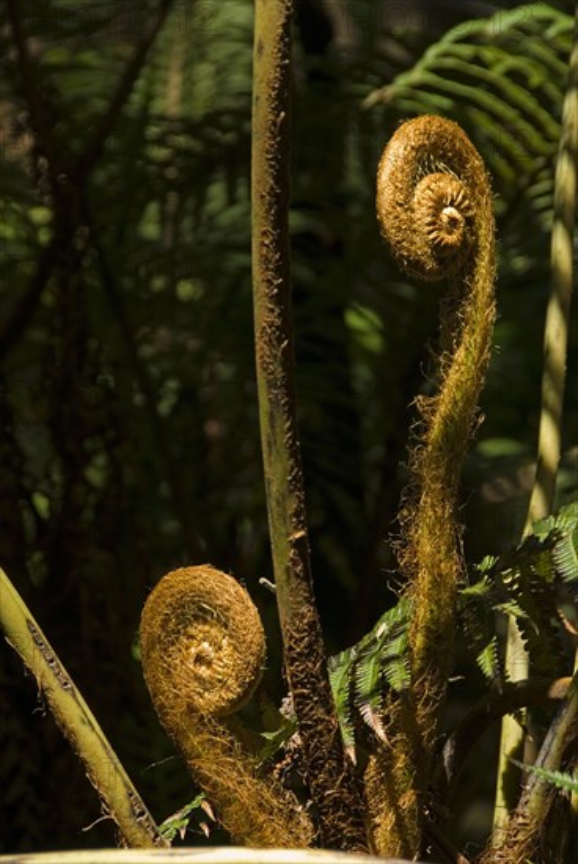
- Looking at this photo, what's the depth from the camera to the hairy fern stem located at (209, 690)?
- about 141 cm
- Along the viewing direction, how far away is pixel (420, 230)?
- about 140 cm
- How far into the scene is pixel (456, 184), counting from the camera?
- about 143 cm
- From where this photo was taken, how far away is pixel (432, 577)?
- about 144 cm
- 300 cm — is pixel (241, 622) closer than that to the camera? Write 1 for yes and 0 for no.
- 1
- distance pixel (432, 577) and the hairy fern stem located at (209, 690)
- about 17 cm
